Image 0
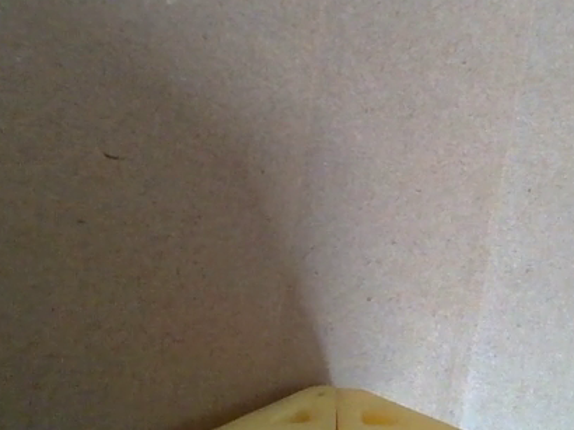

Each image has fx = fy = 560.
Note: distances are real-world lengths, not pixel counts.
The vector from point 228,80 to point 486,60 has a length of 5.6 centimetres.
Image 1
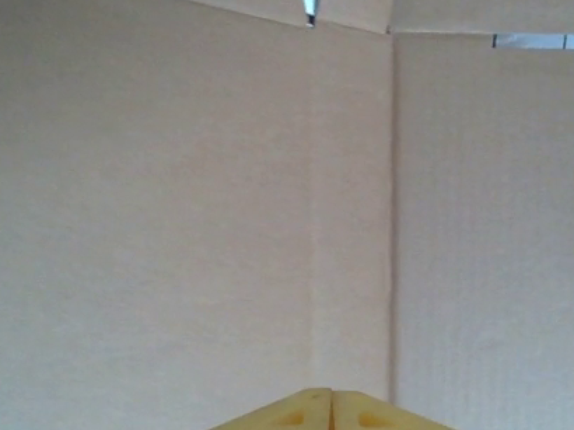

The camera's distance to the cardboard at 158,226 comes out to 19.6 centimetres.
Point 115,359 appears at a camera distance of 18.9 centimetres.
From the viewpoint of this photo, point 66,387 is 17.9 centimetres away.
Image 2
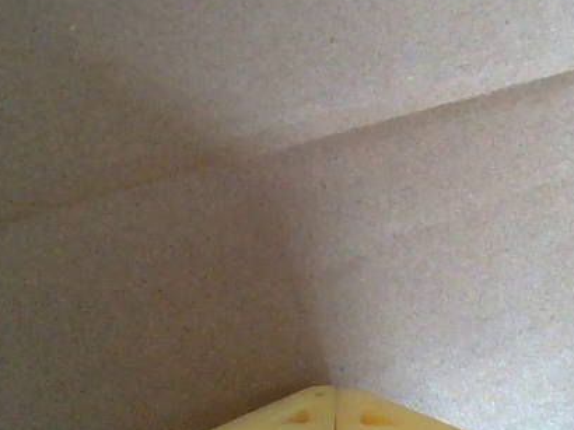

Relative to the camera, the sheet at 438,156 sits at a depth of 10.0 centimetres.
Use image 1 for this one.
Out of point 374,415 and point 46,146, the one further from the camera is point 46,146.
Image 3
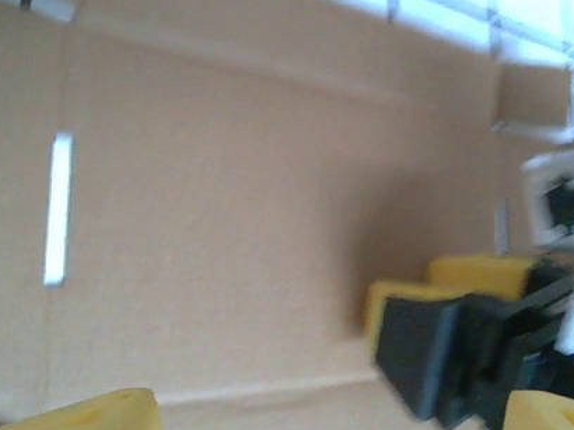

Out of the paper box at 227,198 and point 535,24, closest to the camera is the paper box at 227,198.
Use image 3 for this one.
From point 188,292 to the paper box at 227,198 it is 4.7 centimetres.
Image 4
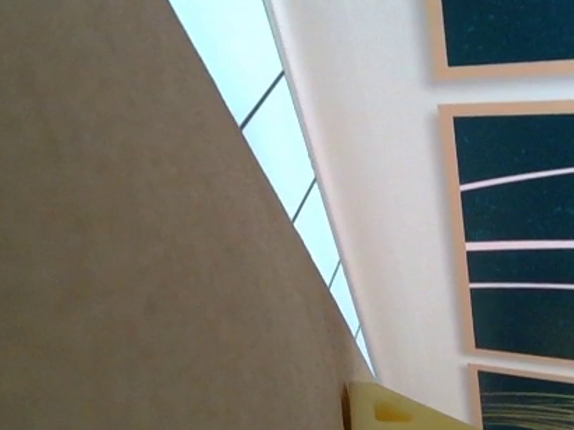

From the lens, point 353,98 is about 44.8 centimetres away.
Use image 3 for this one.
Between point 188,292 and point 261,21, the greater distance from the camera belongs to point 261,21.
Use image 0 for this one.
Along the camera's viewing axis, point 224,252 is 8.2 centimetres out.
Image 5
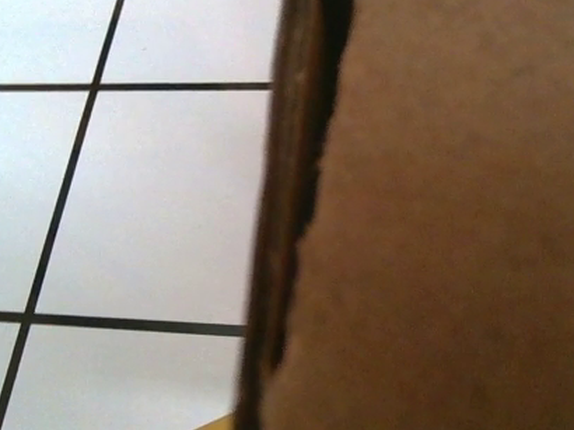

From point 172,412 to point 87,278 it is 6.0 centimetres.
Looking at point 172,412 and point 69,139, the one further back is point 69,139.
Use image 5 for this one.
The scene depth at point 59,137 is 23.4 centimetres.
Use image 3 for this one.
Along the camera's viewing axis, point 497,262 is 29.1 centimetres out.
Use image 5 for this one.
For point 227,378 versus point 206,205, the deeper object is point 206,205.
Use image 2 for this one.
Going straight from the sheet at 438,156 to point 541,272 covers 3.4 centimetres.
